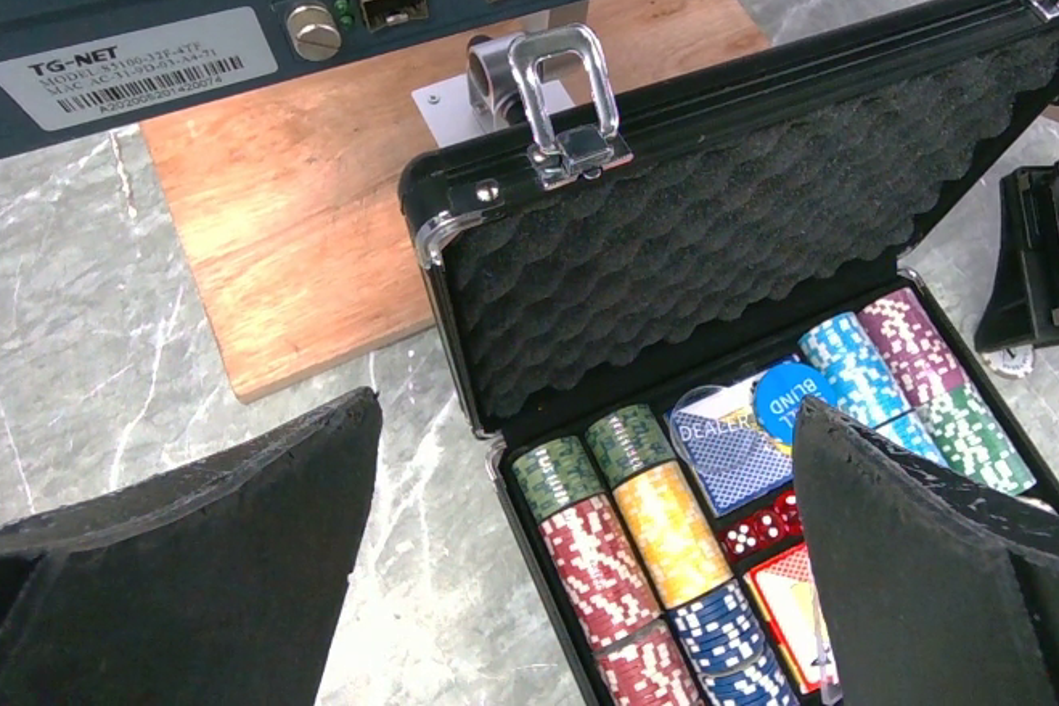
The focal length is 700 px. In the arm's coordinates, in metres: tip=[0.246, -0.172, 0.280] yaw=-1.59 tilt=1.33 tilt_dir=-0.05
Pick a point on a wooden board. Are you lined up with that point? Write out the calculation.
Wooden board: pixel (282, 158)
Going straight down, the gripper lands at: (541, 551)
Offset right in the picture ≈ -0.185 m
Offset up in the picture ≈ 0.243 m
Picture right, in the arm's axes = (cos(yaw), sin(yaw)) = (cos(-1.59), sin(-1.59)) = (-0.019, -1.000)
Picture up, in the arm's axes = (-sin(yaw), cos(yaw)) = (1.000, -0.019)
Move = offset right × picture right + offset up × picture up = -0.185 × (-0.019, -1.000) + 0.243 × (1.000, -0.019) = (0.247, 0.180) m
New position = tip + move = (0.246, -0.172) + (0.247, 0.180) = (0.493, 0.008) m
Distance to move = √(0.247² + 0.180²) = 0.306 m
Lined up (within 0.02 m)? 0.306 ≥ 0.02, so no
